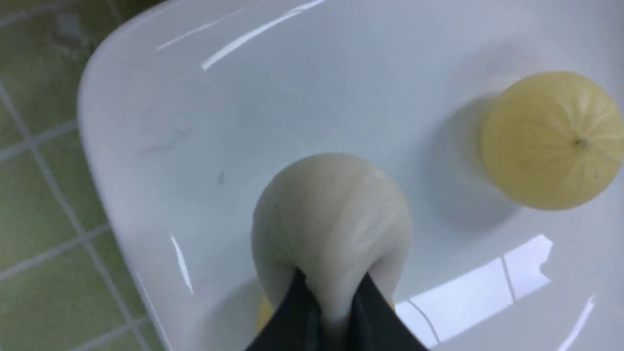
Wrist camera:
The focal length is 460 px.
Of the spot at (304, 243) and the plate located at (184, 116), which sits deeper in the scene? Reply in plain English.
Between the spot at (304, 243) and the plate located at (184, 116), the more distant from the lens is the plate located at (184, 116).
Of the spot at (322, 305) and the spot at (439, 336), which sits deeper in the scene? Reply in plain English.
Between the spot at (322, 305) and the spot at (439, 336), the more distant from the lens is the spot at (439, 336).
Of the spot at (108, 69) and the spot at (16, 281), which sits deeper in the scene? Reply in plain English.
Between the spot at (108, 69) and the spot at (16, 281), the more distant from the lens is the spot at (16, 281).
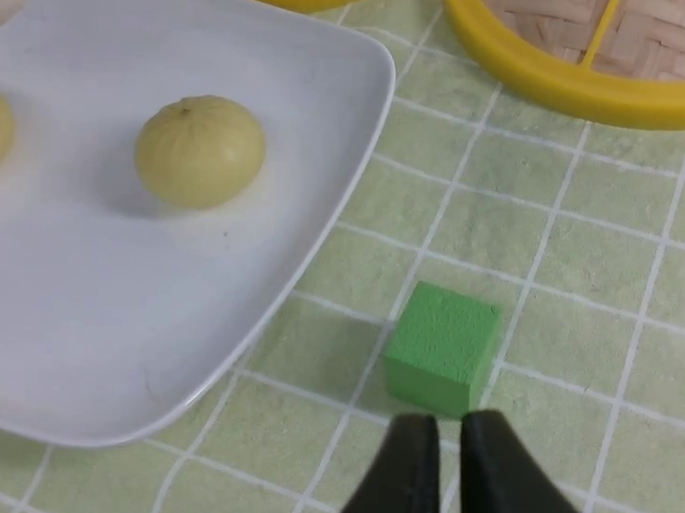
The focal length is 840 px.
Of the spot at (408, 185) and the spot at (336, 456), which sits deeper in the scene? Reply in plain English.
Between the spot at (408, 185) and the spot at (336, 456), the more distant from the lens is the spot at (408, 185).
